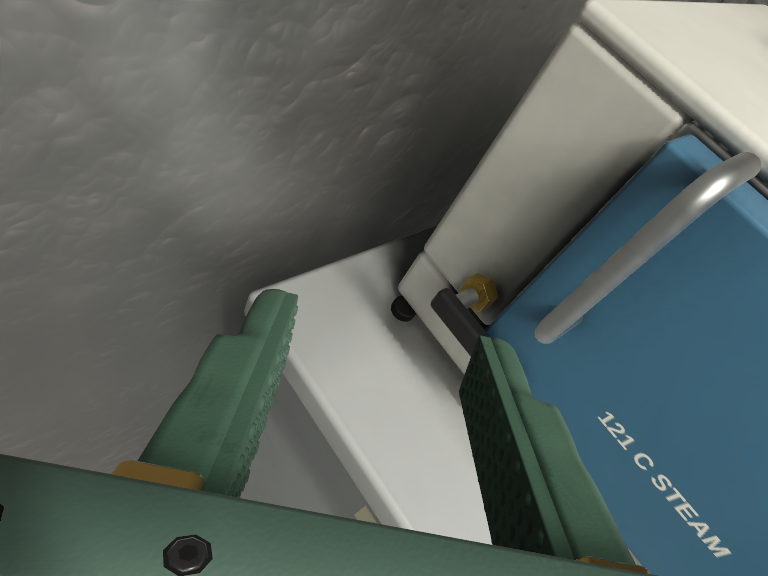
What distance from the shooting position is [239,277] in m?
0.460

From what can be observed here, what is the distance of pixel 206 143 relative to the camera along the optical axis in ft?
1.020

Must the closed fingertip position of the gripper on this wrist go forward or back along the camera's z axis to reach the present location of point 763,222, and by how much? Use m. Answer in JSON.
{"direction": "forward", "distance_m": 0.066}

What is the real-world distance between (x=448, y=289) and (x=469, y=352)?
43 mm

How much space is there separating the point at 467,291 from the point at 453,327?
3.0cm

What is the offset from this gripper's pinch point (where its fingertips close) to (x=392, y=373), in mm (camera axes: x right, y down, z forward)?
(7, 50, 258)

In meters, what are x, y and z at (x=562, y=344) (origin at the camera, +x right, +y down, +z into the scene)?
(0.102, 0.032, 0.306)

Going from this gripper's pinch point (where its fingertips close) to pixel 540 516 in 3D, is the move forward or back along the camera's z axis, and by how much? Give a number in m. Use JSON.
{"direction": "back", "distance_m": 0.061}

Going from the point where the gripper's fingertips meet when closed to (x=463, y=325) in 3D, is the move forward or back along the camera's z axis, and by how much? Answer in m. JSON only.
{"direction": "forward", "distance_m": 0.188}

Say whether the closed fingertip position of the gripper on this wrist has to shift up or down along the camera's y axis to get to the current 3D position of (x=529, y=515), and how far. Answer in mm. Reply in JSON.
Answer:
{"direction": "down", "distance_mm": 24}

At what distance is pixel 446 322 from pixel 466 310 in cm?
1.6

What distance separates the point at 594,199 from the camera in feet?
0.971

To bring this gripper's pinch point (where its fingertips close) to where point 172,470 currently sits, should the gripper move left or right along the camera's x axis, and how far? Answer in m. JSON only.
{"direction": "left", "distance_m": 0.029}

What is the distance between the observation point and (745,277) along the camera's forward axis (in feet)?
0.742

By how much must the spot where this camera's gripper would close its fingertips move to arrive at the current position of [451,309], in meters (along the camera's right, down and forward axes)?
(0.044, -0.002, 0.192)

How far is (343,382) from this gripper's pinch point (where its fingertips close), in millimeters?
245

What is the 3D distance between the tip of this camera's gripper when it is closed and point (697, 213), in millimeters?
131

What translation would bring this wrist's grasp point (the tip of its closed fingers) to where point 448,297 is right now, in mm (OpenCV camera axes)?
(42, -10, 195)

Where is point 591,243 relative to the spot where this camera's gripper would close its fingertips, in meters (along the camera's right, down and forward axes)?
(0.107, -0.039, 0.121)

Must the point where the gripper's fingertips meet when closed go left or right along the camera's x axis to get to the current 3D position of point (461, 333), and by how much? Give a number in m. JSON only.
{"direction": "right", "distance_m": 0.050}
